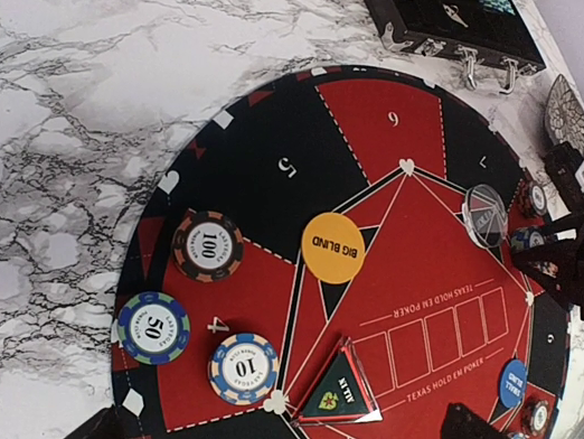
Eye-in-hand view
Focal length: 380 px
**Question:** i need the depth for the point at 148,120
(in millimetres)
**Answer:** The depth is 230 mm.

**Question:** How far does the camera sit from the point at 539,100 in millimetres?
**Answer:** It's roughly 456 mm from the lens.

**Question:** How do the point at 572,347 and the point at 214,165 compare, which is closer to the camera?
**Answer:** Going with the point at 214,165.

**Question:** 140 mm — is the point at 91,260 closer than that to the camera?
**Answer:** nope

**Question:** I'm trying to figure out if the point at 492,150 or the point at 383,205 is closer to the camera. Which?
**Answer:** I'd say the point at 383,205.

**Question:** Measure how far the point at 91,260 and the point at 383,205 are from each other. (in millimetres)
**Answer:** I'd say 208 mm.

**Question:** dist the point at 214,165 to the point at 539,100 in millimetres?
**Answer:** I'd say 488 mm.

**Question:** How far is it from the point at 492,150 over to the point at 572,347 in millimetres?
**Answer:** About 274 mm apart.

